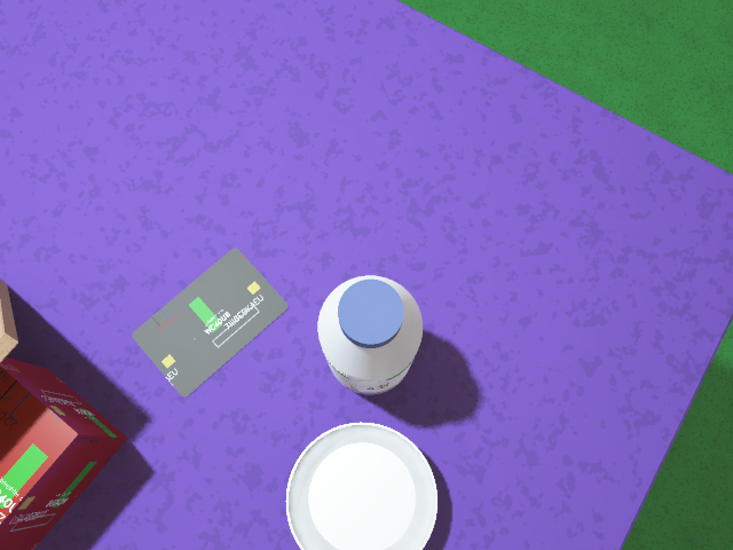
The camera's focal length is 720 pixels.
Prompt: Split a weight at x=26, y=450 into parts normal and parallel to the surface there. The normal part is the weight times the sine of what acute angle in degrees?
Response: 90

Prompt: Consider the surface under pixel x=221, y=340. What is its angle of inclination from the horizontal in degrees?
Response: 0

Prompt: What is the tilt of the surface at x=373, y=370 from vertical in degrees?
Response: 28

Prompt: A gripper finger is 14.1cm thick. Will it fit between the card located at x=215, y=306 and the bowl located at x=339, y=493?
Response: No

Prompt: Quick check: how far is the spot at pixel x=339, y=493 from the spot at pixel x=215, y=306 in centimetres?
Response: 13.8

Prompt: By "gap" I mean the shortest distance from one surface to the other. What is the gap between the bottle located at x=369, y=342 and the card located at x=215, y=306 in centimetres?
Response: 3.2

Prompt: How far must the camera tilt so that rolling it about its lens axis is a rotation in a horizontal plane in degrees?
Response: 14

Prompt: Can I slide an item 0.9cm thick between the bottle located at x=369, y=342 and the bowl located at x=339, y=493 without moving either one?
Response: Yes

